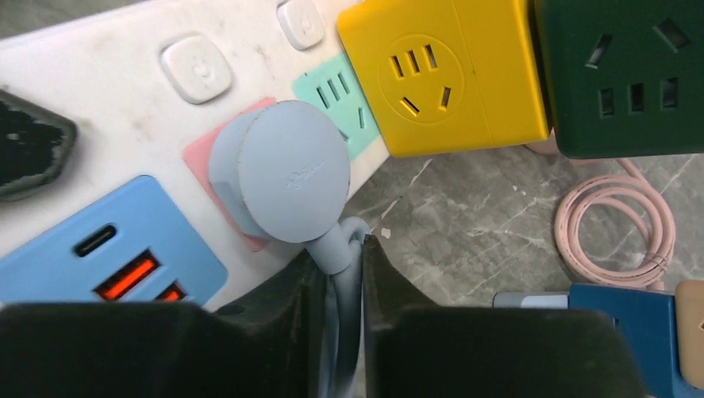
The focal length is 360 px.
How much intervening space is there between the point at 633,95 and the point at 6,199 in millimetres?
135

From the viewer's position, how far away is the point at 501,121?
4.39 inches

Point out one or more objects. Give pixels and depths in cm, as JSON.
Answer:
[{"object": "seated plug", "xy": [278, 170], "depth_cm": 8.5}]

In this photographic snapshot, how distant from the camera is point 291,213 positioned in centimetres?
8.7

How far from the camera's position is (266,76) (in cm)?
10.3

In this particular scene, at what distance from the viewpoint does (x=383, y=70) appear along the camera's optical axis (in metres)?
0.122

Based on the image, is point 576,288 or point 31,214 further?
point 576,288

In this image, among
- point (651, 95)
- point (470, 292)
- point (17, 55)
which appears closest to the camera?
point (17, 55)

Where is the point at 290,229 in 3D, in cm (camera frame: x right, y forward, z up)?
(-1.6, 8.7, -0.8)

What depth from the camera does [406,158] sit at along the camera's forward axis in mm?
238

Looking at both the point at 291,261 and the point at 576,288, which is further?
the point at 576,288

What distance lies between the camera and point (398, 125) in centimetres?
13.3

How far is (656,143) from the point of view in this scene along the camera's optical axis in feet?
0.303

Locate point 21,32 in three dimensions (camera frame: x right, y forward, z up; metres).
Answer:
(-0.147, 0.156, 0.072)

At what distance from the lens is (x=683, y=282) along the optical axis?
207mm

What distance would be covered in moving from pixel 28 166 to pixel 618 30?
0.125 meters

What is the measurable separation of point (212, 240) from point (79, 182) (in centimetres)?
3.1
